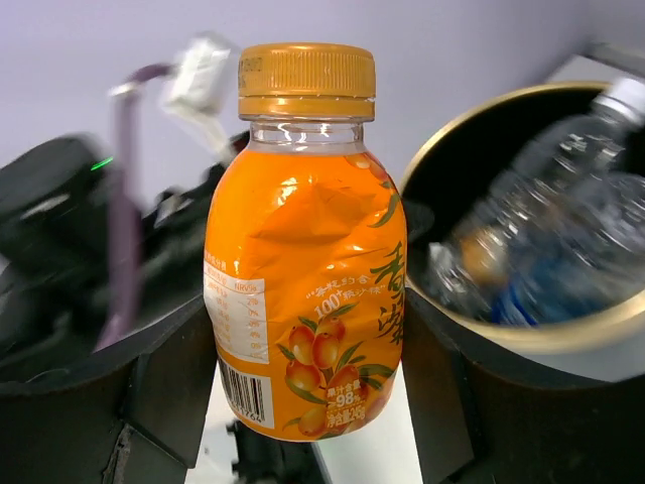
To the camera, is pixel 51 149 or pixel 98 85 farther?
pixel 98 85

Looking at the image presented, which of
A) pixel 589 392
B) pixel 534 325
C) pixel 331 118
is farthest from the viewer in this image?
pixel 534 325

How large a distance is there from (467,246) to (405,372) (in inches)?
9.40

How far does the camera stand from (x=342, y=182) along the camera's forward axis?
0.318ft

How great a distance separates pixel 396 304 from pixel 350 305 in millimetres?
15

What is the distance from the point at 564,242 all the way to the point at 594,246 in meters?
0.02

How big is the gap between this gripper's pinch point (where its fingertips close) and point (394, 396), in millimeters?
457

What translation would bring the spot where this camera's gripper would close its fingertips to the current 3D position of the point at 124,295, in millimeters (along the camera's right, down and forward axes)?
(-108, 10, 75)

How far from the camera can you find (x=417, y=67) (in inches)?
21.83

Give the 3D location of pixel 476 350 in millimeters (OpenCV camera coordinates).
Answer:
(33, 23, 86)

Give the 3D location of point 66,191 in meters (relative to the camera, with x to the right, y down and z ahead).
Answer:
(-0.118, -0.025, 0.180)

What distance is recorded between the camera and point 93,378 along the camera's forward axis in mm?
68

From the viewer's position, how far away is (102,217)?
19.9 centimetres

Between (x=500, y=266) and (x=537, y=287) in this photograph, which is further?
(x=500, y=266)

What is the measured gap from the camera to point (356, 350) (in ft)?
0.35

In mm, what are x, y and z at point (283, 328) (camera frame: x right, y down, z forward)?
(-10, 21, 101)

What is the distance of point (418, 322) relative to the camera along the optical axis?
4.45 inches

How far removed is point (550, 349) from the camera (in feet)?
0.80

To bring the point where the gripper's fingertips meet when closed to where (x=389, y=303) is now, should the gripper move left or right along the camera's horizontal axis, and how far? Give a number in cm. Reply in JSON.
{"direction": "right", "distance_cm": 2.3}

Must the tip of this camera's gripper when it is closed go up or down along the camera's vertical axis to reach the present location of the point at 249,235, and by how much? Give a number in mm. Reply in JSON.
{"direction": "up", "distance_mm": 21}

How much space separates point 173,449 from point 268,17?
47.1 cm

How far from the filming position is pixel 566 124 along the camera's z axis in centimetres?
26.8

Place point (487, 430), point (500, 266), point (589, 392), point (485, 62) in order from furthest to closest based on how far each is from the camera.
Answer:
point (485, 62) > point (500, 266) > point (487, 430) > point (589, 392)

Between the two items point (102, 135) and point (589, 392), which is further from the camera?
point (102, 135)

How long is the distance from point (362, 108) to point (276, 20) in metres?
0.42

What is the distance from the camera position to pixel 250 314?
0.10m

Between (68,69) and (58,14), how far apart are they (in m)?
0.05
